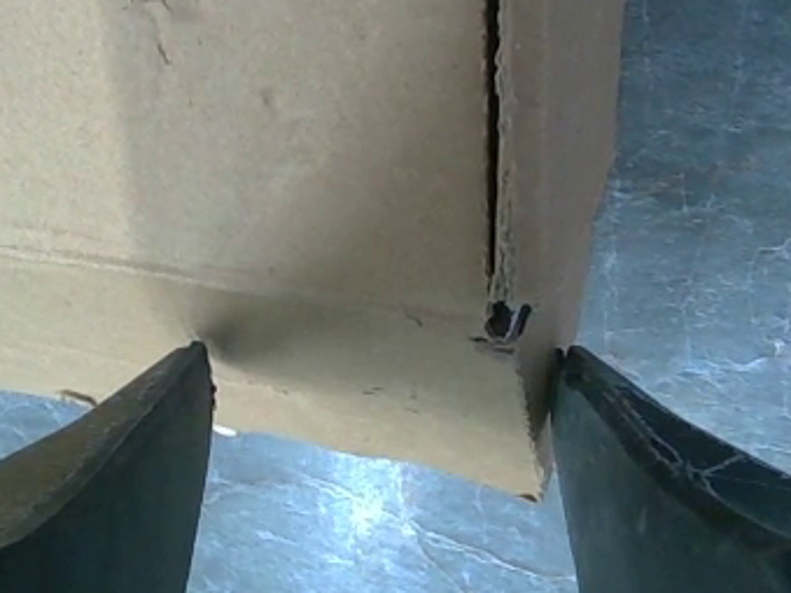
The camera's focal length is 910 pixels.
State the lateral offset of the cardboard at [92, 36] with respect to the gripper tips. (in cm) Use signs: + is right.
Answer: -4
